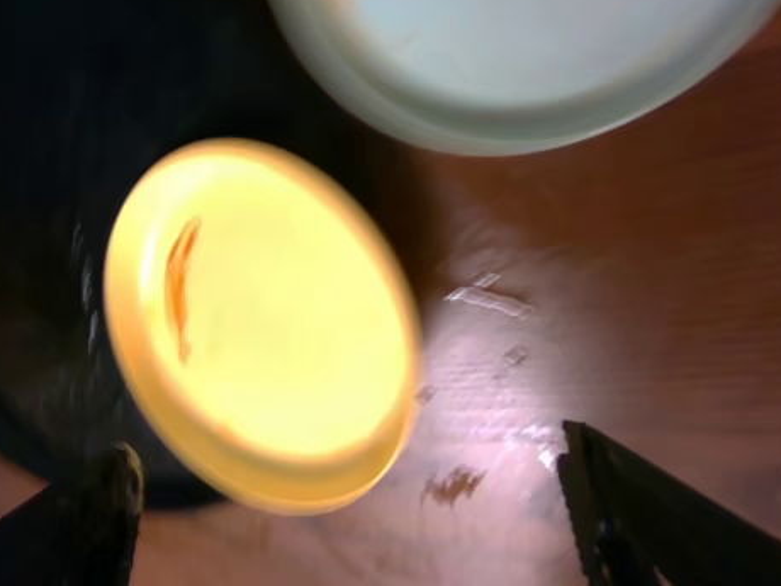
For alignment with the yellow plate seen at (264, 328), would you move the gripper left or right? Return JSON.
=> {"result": "left"}
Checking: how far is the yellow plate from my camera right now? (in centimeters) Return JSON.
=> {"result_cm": 30.1}
